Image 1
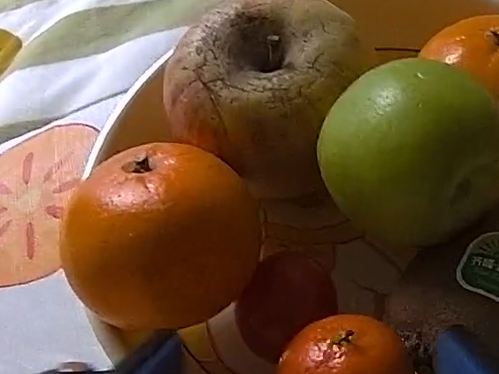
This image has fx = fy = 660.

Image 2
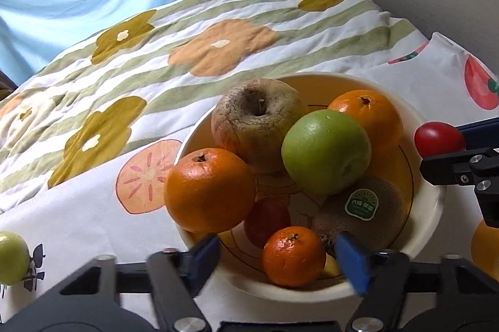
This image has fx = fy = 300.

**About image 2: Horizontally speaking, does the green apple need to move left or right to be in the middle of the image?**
Left.

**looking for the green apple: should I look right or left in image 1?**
Right.

